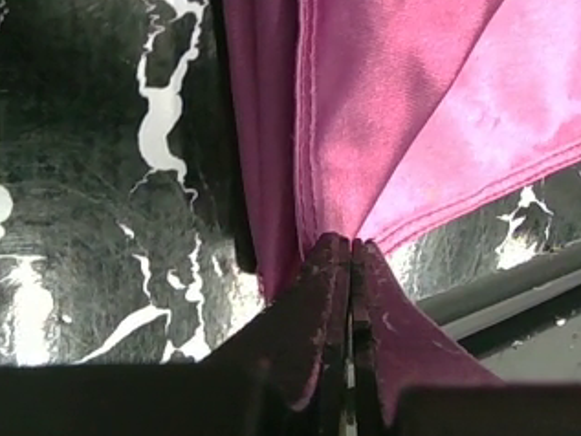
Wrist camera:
[INFO] depth of pixel column 88, row 147: 0.137 metres
[INFO] far object pixel column 508, row 198 vs pixel column 374, row 352: pixel column 508, row 198
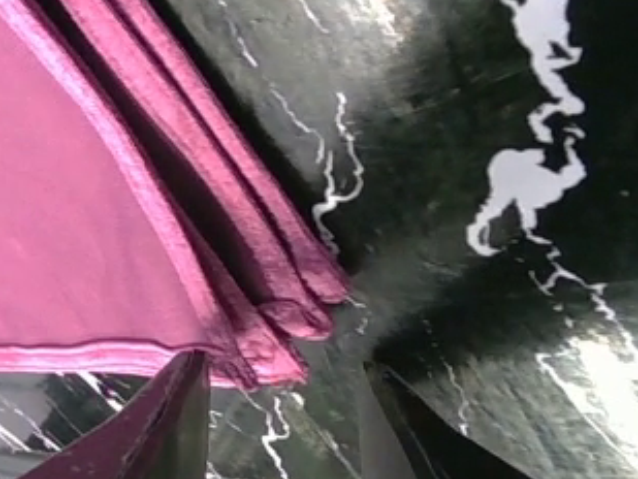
[INFO] depth of pixel column 193, row 457: 0.128 metres
[INFO] far object pixel column 294, row 459 vs pixel column 403, row 164: pixel column 294, row 459
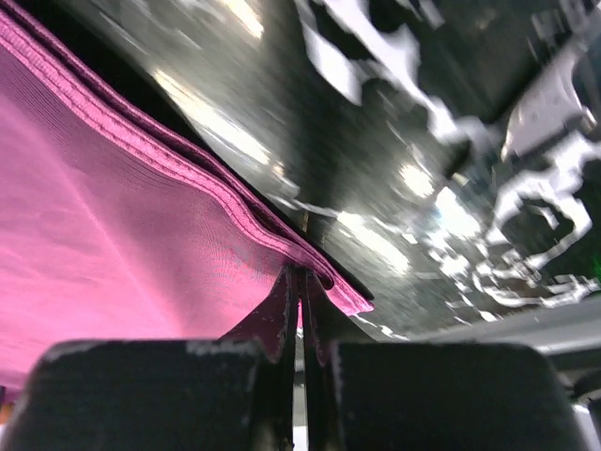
[INFO] depth of pixel column 208, row 178: 0.107 metres
[INFO] far object pixel column 93, row 242 vs pixel column 421, row 229: pixel column 93, row 242
